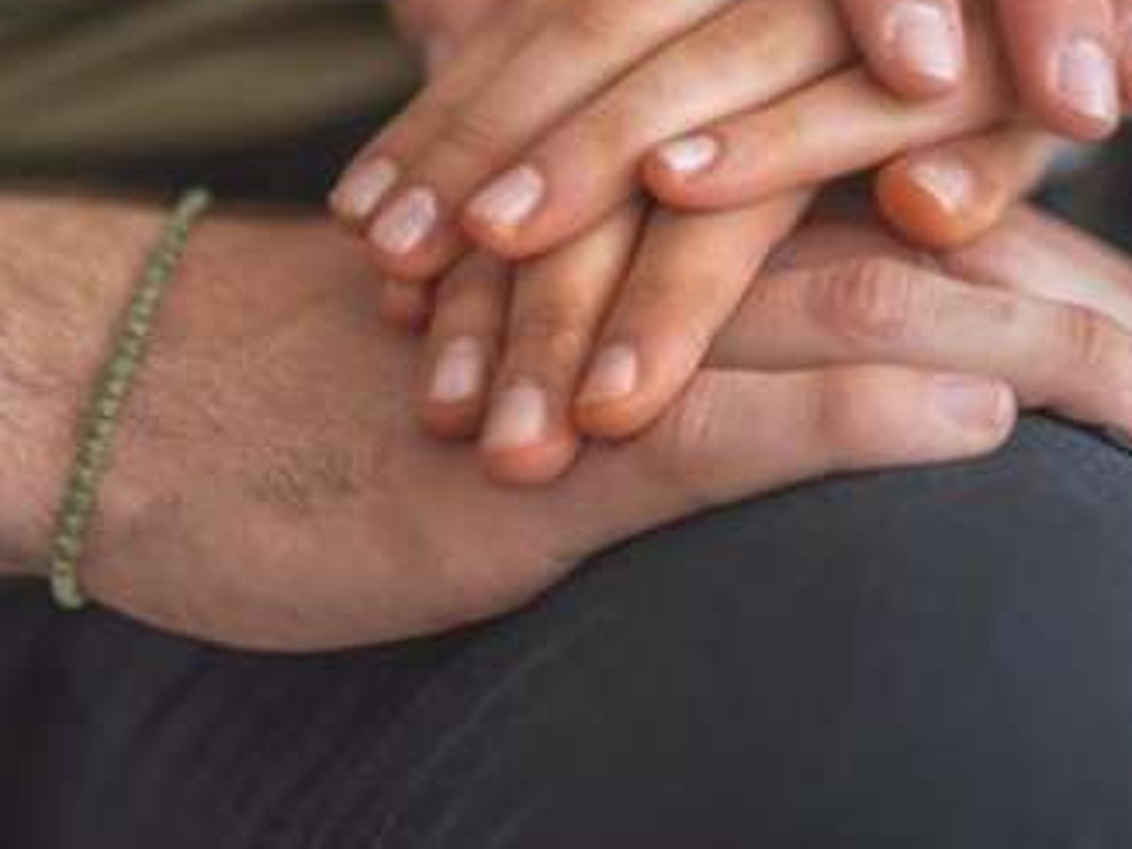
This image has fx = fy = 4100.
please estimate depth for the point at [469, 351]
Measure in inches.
Estimated at 23.8 inches.

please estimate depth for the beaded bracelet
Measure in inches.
Estimated at 24.3 inches.

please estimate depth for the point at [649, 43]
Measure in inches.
Estimated at 25.3 inches.

